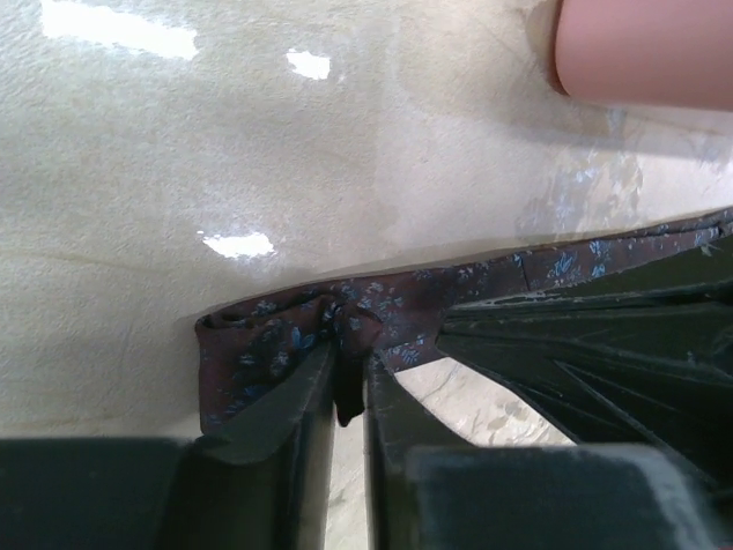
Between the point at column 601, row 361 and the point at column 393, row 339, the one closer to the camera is the point at column 601, row 361.
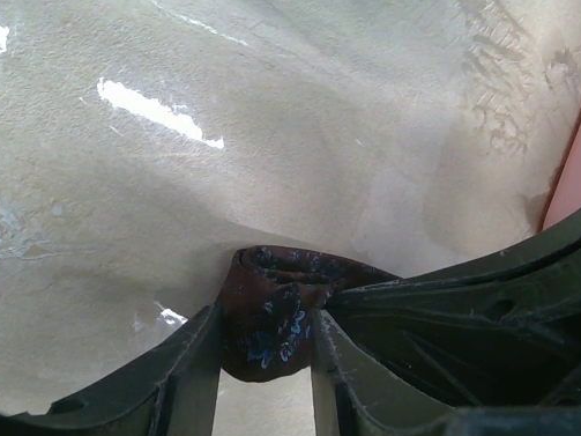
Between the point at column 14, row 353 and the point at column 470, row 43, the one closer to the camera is the point at column 14, row 353.
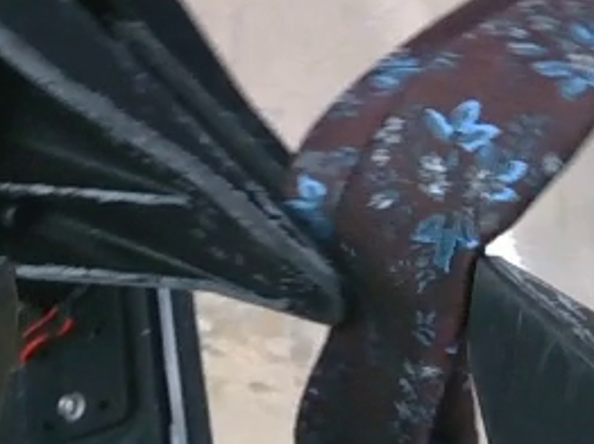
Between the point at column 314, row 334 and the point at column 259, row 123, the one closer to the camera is the point at column 259, row 123.
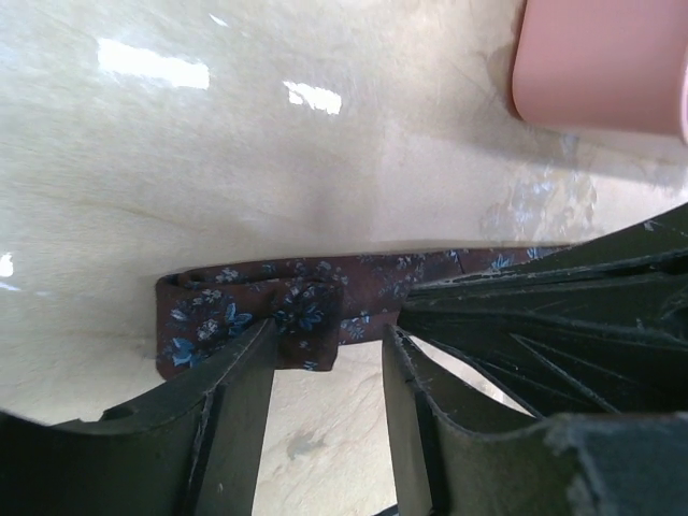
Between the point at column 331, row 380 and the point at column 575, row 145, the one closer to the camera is the point at column 331, row 380.
